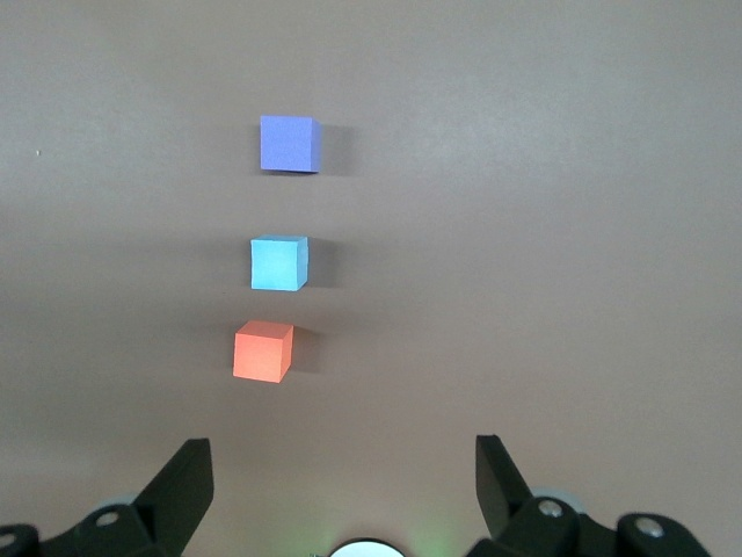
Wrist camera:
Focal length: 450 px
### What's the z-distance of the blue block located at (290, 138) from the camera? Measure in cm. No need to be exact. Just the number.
51

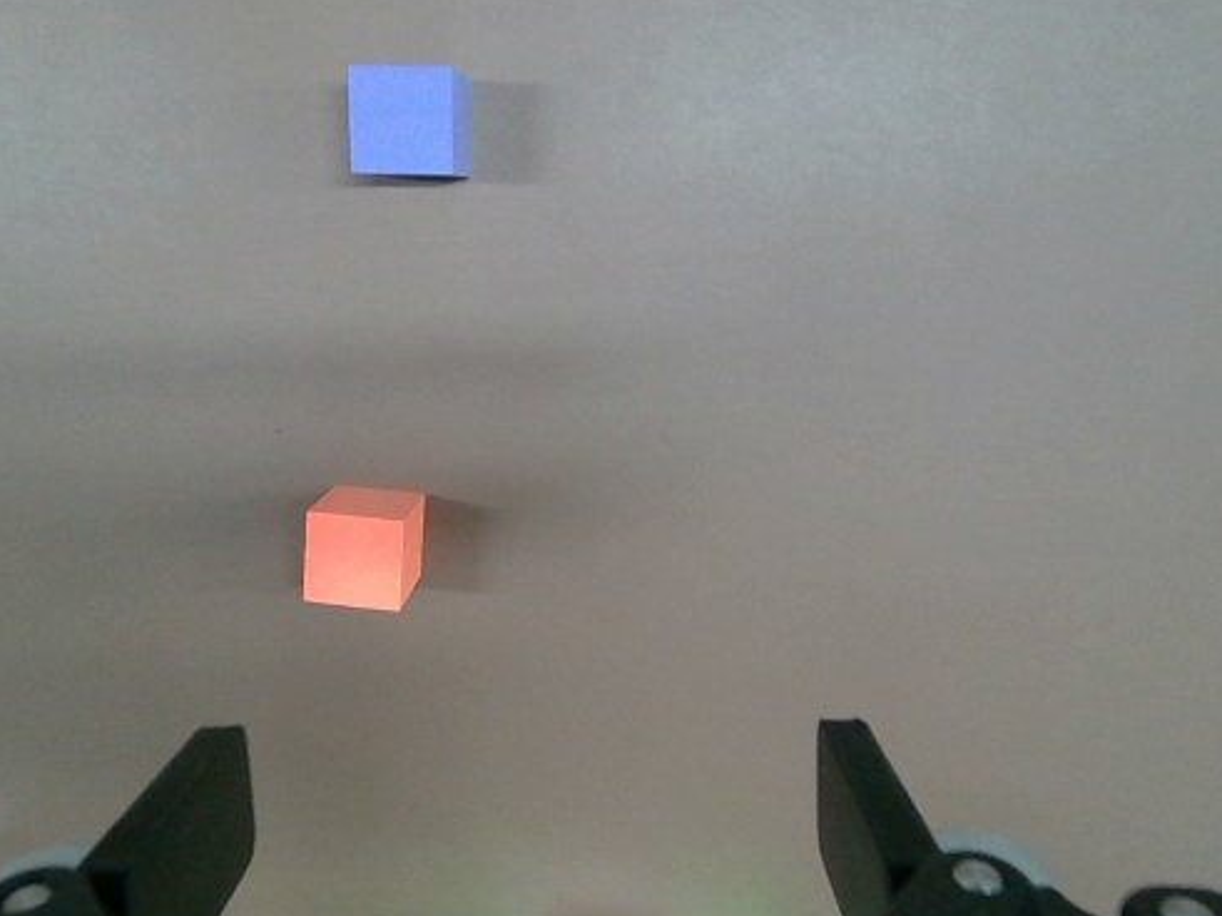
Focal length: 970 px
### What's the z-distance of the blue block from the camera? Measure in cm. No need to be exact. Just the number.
55

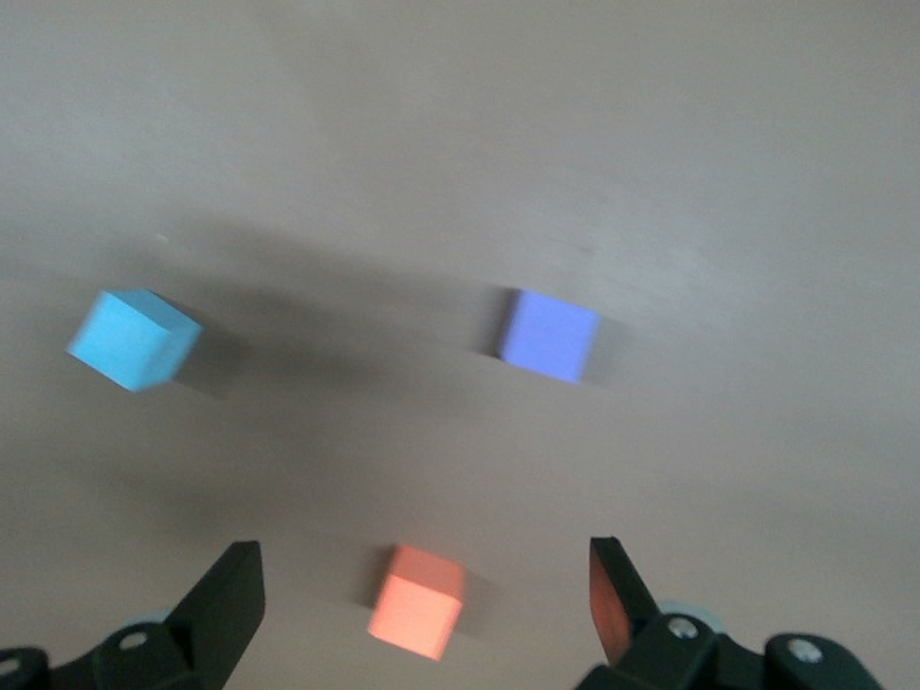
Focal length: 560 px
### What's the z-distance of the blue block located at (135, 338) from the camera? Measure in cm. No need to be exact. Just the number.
45

